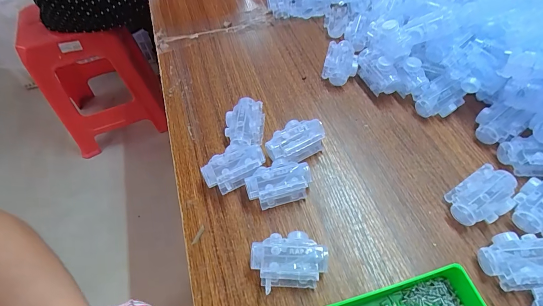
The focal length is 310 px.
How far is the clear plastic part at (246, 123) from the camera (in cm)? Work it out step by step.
Opposite edges: (244, 97), (244, 144)
True size ≈ 5.7 cm
Size in pixels = 144 - 97 = 47 px
Depth = focal length * true size / size in pixels = 310 * 5.7 / 47 = 37.6 cm
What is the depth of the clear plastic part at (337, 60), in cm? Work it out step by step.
Opposite edges: (341, 40), (340, 86)
True size ≈ 6.4 cm
Size in pixels = sqrt((341 - 340)^2 + (86 - 40)^2) = 46 px
Depth = focal length * true size / size in pixels = 310 * 6.4 / 46 = 43.1 cm
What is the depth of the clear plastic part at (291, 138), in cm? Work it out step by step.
Opposite edges: (268, 154), (323, 126)
True size ≈ 7.2 cm
Size in pixels = sqrt((323 - 268)^2 + (154 - 126)^2) = 62 px
Depth = focal length * true size / size in pixels = 310 * 7.2 / 62 = 36.0 cm
